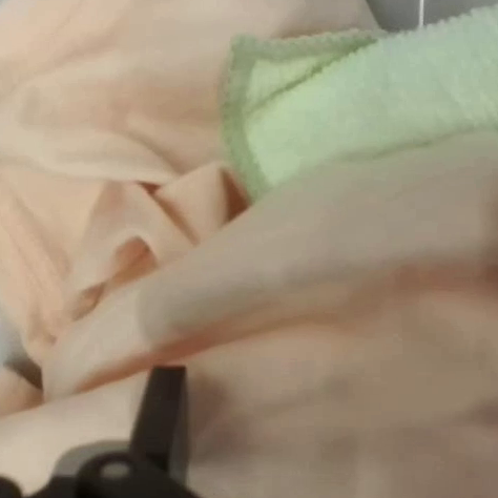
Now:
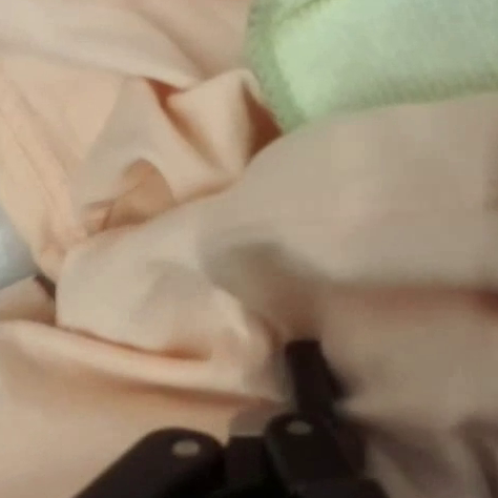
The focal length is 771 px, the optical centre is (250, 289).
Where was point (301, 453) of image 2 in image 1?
on the gripper
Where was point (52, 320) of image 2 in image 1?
[38, 402]
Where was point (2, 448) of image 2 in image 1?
out of view
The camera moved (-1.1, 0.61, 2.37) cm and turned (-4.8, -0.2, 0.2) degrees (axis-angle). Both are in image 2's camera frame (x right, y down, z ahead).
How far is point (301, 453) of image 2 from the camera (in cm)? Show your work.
In image 1: it moves with the camera, so can't triangulate
Estimated depth ≈ 11.9 cm
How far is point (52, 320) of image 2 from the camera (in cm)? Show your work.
In image 1: (38, 402)
Lens distortion: small
Corrected for the turn = (38, 402) rotated by (4.8, 0.2, -0.2) degrees = (43, 337)
Shift in y = 337 - 320 = 17 px
Pixels from centre = 337 - 289 = 48 px
Depth = (focal length * move down - pixels from centre * move ahead) / shift = (771 * 0.61 - 48 * 2.37) / 17 = (470.31 - 113.76) / 17 = 356.55 / 17 = 21.0 cm
